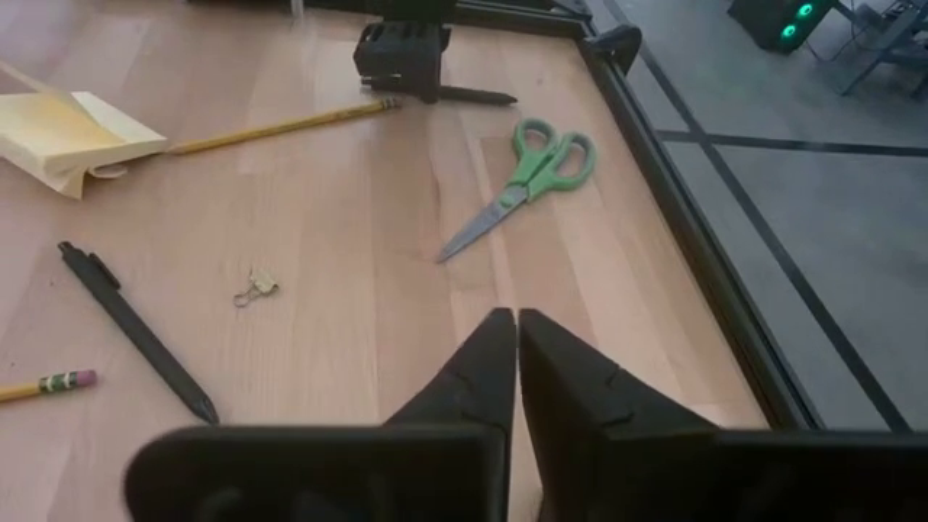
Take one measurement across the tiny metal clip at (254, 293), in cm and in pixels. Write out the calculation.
Physical size ≈ 2.1 cm
Endpoints: (247, 305), (268, 275)
Size in pixels = sqrt((268 - 247)^2 + (305 - 275)^2) = 37 px
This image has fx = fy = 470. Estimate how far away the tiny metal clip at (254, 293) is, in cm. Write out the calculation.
Distance from the camera = focal length * physical size / size in pixels = 470 * 2.1 / 37 = 26.7 cm
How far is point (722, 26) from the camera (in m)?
2.761
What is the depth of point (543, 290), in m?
0.323
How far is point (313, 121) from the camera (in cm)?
37.5
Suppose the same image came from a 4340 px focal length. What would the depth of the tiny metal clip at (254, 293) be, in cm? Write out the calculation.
Distance from the camera = focal length * physical size / size in pixels = 4340 * 2.1 / 37 = 246.3 cm
